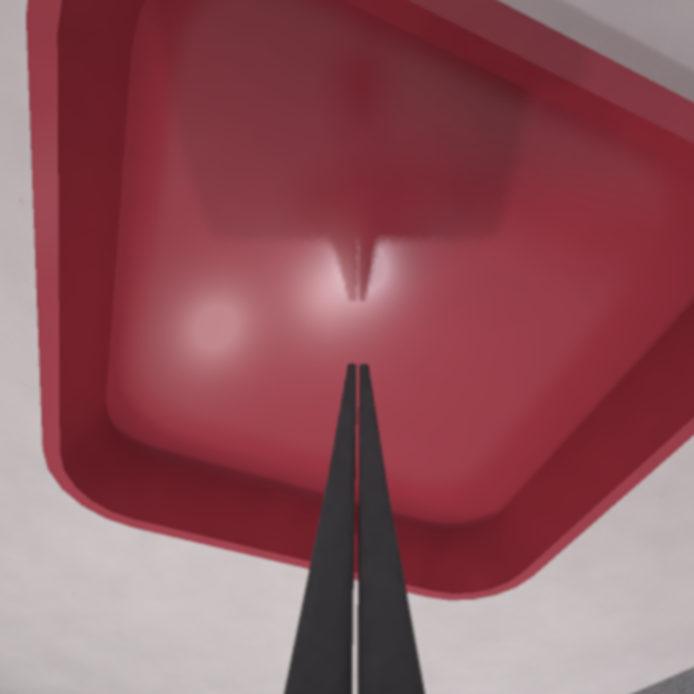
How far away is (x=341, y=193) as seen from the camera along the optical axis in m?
0.148

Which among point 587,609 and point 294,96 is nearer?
point 294,96

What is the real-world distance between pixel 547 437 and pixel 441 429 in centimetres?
5.4

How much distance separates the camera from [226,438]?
21.2cm

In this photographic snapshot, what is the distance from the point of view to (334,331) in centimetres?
17.7

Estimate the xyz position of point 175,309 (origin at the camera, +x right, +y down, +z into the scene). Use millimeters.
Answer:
(-74, -16, 174)

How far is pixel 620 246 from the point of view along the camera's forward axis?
155 mm

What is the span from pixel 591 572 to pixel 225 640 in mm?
291

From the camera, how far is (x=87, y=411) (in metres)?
0.183

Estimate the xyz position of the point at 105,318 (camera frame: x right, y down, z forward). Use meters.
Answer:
(-0.102, -0.012, 0.171)

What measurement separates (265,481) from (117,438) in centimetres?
8.1

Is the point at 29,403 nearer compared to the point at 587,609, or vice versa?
the point at 29,403

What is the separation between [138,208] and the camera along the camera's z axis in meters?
0.153

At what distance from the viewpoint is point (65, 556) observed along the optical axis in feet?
0.914

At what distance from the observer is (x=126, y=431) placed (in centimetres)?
21.2

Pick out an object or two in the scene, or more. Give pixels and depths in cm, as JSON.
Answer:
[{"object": "tray", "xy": [375, 225], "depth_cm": 15.3}]

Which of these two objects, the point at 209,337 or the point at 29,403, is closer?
the point at 209,337

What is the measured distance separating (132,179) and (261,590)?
0.280 m
